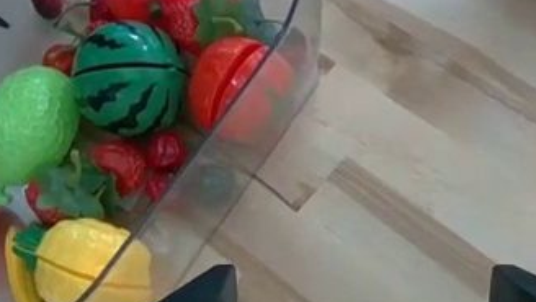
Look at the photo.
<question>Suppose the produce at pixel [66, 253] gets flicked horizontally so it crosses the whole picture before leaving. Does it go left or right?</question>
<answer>right</answer>
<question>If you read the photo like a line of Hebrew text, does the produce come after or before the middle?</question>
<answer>after</answer>
